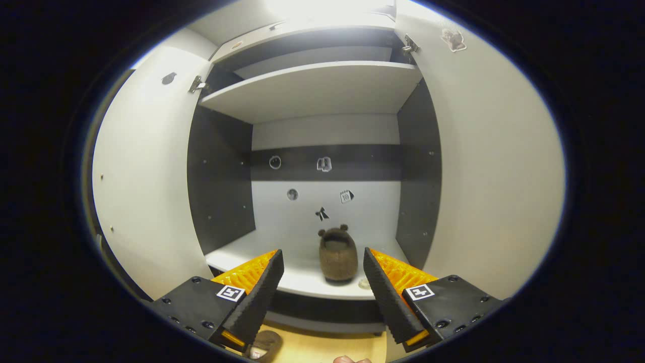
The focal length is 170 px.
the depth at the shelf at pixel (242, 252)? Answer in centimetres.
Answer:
36.1
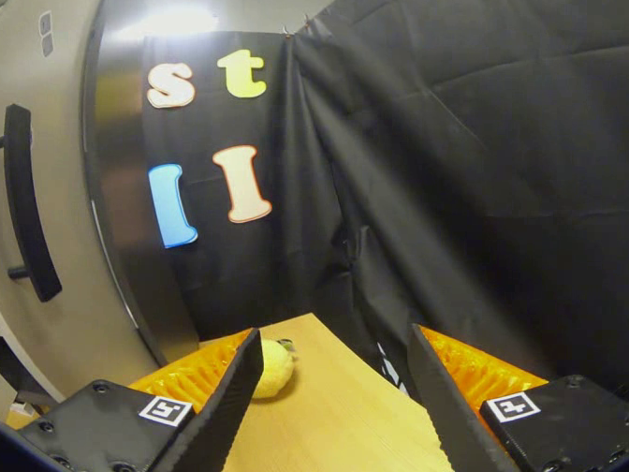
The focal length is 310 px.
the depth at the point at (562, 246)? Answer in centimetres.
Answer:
43.7
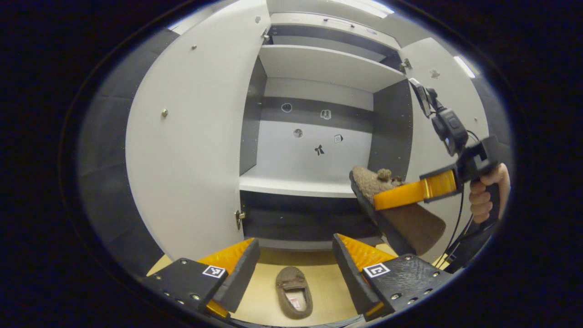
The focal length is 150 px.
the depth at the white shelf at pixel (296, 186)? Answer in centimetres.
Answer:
39.6
